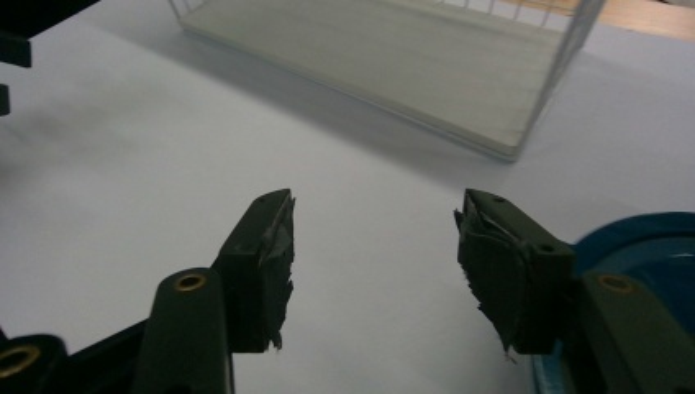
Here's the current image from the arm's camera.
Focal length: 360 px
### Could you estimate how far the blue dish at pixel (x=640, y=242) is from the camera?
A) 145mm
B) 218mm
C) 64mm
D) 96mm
A

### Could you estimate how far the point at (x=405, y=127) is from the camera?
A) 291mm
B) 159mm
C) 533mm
A

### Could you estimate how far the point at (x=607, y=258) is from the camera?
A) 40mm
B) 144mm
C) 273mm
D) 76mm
B

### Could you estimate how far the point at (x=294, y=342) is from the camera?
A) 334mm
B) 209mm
B

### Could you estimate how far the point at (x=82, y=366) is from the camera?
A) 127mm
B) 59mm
B

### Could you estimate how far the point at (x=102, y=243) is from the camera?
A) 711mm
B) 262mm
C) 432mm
B

